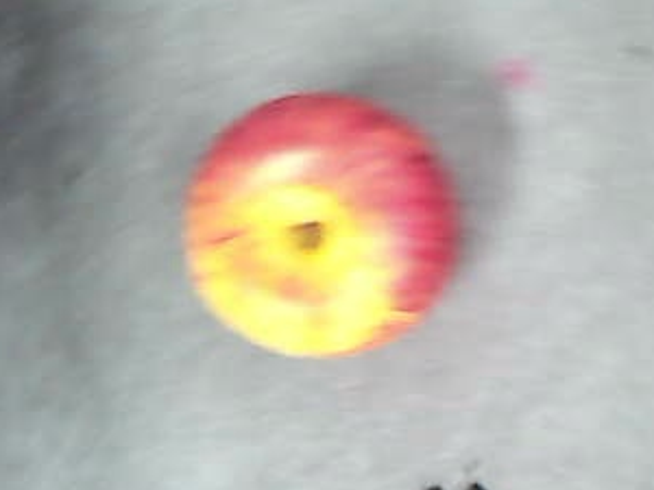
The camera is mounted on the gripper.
As the crow flies, pixel (79, 334) to the apple near (321, 225) is 13.6 cm.
distance from pixel (234, 31) to pixel (197, 11) is roughly 1.6 cm
Between the apple near (321, 225) and pixel (234, 31), the more distant from the lens is pixel (234, 31).
Along the camera's viewing axis, pixel (79, 334) is 36.3 cm out.
